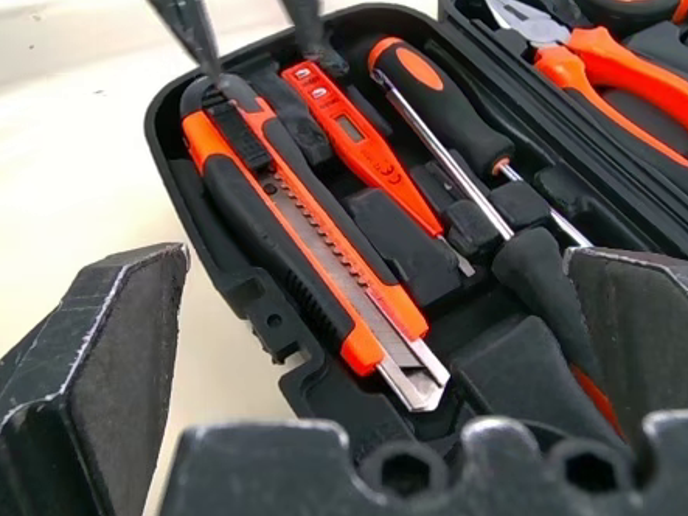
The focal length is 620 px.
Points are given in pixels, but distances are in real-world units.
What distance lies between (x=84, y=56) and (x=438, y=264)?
21.9 cm

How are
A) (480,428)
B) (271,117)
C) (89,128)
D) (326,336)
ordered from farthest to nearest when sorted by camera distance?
(89,128) > (271,117) > (326,336) > (480,428)

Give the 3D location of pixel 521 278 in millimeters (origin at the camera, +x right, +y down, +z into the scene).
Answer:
(61, 7, 211)

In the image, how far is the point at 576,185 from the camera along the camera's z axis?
0.771 ft

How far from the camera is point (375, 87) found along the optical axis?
27.5 centimetres

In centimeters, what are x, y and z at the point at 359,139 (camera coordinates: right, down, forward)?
(0.7, -4.8, 24.9)

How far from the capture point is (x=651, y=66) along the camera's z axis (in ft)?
0.860

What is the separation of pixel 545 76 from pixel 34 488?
248 mm

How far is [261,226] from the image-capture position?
0.712 feet

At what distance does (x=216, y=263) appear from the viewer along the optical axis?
21.5cm

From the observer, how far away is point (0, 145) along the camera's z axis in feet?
0.919

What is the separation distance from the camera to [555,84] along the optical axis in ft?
0.833

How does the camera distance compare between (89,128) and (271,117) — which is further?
(89,128)

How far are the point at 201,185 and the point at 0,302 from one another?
90 mm

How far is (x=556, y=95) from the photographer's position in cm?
25.2

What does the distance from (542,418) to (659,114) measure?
5.93 inches

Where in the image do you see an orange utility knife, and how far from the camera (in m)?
(300, 249), 0.212 m

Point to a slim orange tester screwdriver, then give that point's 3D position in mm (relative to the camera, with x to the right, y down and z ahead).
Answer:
(347,139), at (2, -48, 247)

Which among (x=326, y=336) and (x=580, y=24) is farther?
(x=580, y=24)
